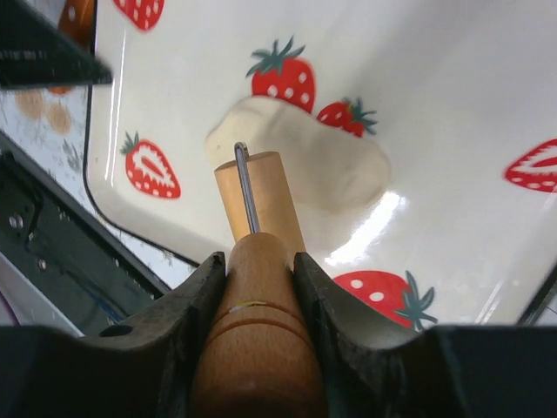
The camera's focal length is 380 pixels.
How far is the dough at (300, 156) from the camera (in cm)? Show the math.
Physical span ~ 12.7 cm
Opposite edges: (219, 124), (384, 189)
Apparent span = sqrt((384 - 219)**2 + (189 - 124)**2) = 177 px
Distance from the camera = focal length * physical span / apparent span = 380 * 12.7 / 177 = 27.3 cm
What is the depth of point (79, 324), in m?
0.426
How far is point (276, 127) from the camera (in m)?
0.265
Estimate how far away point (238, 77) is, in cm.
26.5
